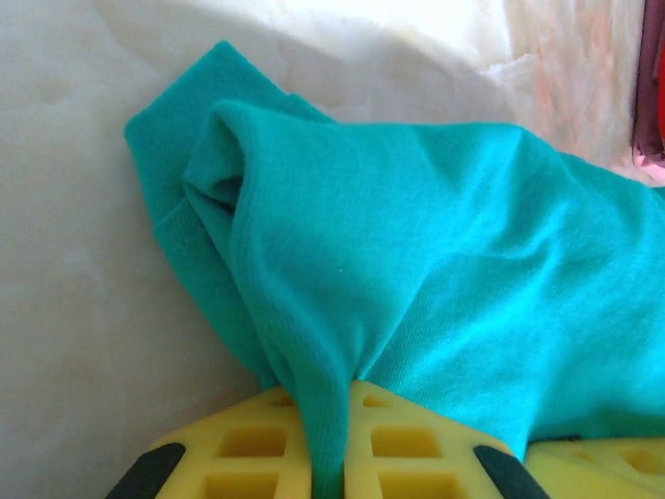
Operator: What lateral offset do the fingertips have to make up to be aligned with the teal t-shirt at <416, 260>? In centimetres, please. Number only. Count right as positive.
Robot: +2.2
Operator: Report the distance the teal t-shirt at <416, 260> lies ahead of the fingertips along the gripper's heading. In centimetres, please. Number only.
Robot: 2.3
